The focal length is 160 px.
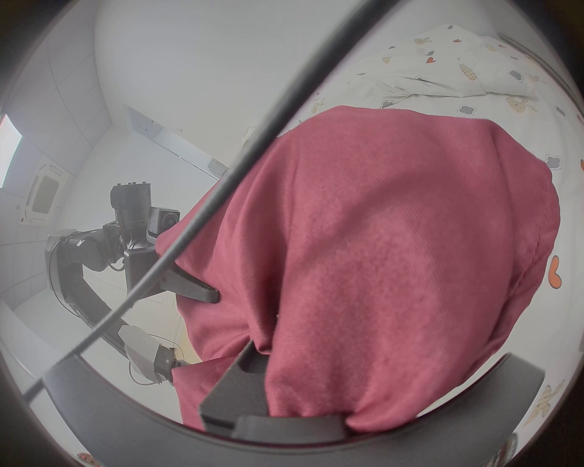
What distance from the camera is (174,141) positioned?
2206 millimetres

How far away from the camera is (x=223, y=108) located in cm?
116.9

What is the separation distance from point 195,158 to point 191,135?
99.5 centimetres

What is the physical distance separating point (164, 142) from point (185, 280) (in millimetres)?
3598

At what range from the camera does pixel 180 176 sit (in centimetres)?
253.1

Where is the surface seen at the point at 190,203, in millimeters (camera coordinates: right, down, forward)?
(-1900, -578, 2651)

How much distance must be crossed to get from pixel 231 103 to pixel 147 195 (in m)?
1.493

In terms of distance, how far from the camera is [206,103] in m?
1.139

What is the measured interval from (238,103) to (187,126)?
37.84 inches

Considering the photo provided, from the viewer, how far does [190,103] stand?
45.78 inches

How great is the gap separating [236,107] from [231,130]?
345mm

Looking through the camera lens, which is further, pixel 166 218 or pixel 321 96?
pixel 321 96

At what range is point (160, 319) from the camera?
1906 mm

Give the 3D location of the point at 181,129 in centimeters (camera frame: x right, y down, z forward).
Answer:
(-146.7, -138.5, 160.0)

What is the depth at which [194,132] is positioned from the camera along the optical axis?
5.288 feet

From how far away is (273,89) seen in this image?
89.2cm

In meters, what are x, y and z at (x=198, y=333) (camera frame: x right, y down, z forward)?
(-0.087, 0.092, 0.119)

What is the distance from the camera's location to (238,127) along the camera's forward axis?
53.94 inches

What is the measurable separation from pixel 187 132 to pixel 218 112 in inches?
30.35
